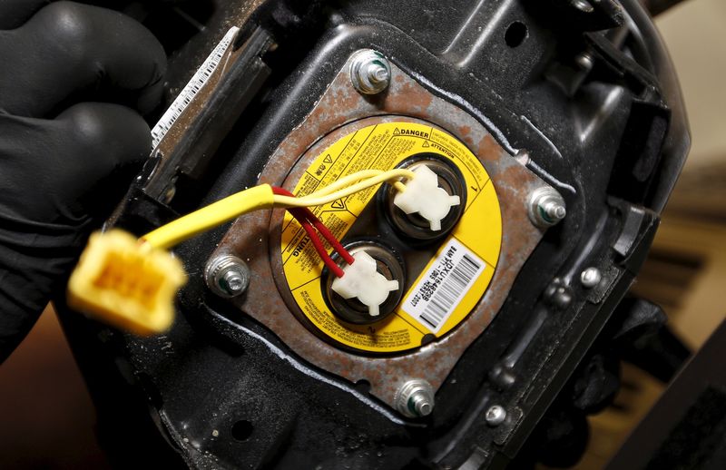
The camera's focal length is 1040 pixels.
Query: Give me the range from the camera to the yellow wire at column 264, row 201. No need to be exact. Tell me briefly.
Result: 12 inches from the camera.
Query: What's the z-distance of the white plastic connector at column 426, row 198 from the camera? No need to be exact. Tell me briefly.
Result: About 13 inches from the camera.
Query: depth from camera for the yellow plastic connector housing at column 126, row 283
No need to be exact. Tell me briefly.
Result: Depth: 10 inches.
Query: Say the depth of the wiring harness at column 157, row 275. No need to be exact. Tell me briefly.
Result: Roughly 10 inches.
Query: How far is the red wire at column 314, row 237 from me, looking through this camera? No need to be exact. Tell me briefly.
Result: It's roughly 13 inches from the lens.
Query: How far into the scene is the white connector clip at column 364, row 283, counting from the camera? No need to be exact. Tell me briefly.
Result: Around 13 inches.
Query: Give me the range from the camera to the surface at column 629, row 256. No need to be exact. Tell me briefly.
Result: It's roughly 14 inches from the lens.
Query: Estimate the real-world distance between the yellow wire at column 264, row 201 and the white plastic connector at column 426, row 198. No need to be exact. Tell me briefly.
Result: roughly 2 inches
